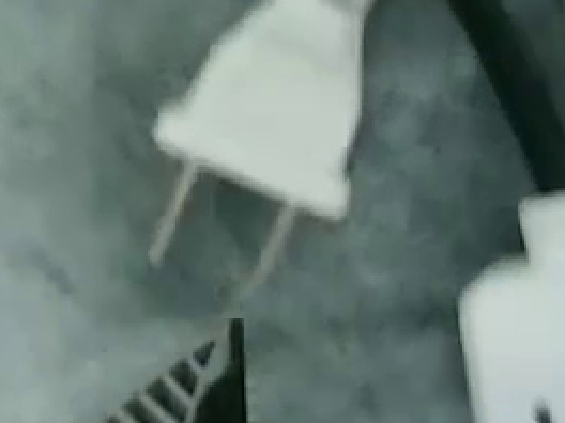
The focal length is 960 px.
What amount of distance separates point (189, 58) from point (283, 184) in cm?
2.3

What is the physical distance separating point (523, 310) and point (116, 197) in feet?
0.177

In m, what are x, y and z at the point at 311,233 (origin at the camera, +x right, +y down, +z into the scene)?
(0.004, 0.003, 0.126)

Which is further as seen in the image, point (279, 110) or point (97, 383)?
point (97, 383)

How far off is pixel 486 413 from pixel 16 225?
0.064 metres

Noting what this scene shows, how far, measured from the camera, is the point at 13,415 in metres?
0.134

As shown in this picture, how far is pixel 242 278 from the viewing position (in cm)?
12.8

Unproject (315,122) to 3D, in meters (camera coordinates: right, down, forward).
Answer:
(0.004, -0.010, 0.113)

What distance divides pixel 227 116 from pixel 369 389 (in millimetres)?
44

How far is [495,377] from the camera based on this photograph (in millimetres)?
110

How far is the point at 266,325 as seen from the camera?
12.9 cm

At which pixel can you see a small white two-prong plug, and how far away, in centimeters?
(272,86), 11.1 centimeters

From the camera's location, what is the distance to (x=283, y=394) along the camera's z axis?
13.1cm

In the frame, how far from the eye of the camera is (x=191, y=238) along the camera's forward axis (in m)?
0.127

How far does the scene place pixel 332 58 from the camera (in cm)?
11.3

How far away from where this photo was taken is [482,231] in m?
0.125
